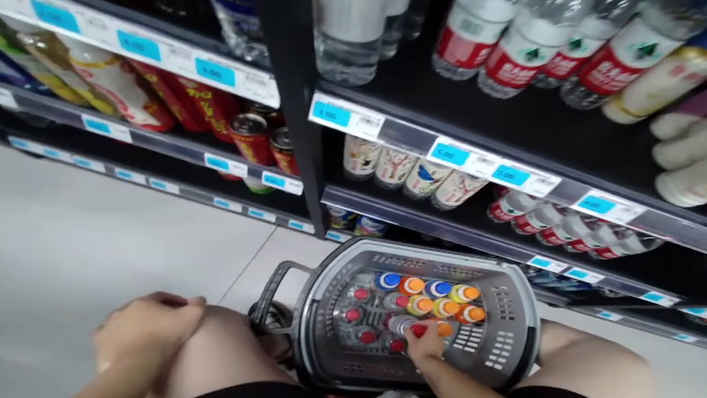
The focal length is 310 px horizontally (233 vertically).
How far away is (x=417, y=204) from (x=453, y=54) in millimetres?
357

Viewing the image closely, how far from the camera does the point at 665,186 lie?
30.3cm

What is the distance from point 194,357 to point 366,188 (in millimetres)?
426

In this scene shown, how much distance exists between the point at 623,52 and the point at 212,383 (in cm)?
68.0

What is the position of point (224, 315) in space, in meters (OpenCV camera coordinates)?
(-0.178, 0.224, 0.473)

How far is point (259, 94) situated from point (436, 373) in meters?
0.560

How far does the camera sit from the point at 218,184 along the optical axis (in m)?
0.963

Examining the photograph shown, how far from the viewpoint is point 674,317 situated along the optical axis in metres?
0.844

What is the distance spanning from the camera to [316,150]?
0.478 meters

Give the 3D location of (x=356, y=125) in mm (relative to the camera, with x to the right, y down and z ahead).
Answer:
(8, -106, 357)

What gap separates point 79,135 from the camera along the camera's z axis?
39.86 inches

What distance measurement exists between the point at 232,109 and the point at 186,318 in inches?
15.98

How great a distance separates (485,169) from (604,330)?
1136mm

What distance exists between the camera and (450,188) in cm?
51.0

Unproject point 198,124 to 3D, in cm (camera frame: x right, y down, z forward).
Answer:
(-25.5, -16.8, 62.0)

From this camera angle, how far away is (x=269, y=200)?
951 millimetres

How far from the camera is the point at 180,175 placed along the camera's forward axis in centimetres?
98.1

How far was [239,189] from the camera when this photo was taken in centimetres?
96.4
